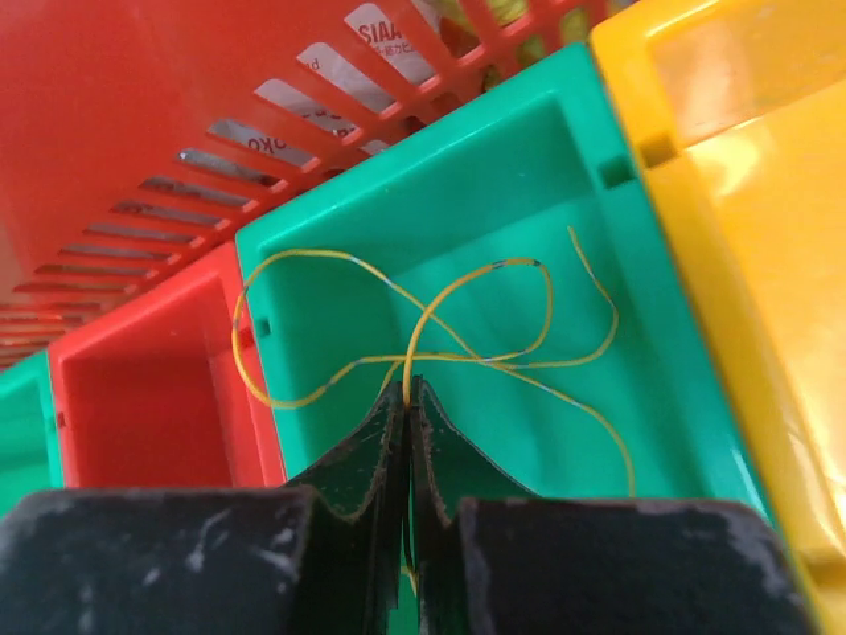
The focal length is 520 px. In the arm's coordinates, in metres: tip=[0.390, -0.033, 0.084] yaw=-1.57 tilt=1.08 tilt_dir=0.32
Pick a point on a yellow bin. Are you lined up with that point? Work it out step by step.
Yellow bin: at (727, 86)
Spot straight below the gripper: (498, 390)
Offset right in the image ≈ 0.085 m
Offset up in the image ≈ 0.085 m
Image right, in the arm's axes = (cos(yaw), sin(yaw)) = (cos(-1.57), sin(-1.57)) = (0.001, -1.000)
Image up, in the arm's axes = (-sin(yaw), cos(yaw)) = (1.000, 0.001)
Move = offset right × image right + offset up × image up = 0.085 × (0.001, -1.000) + 0.085 × (1.000, 0.001) = (0.085, -0.085) m
Target = tip + move = (0.390, -0.033) + (0.085, -0.085) = (0.475, -0.118) m
Length of the move = √(0.085² + (-0.085)²) = 0.120 m
Lined up (within 0.02 m)? 0.120 ≥ 0.02, so no
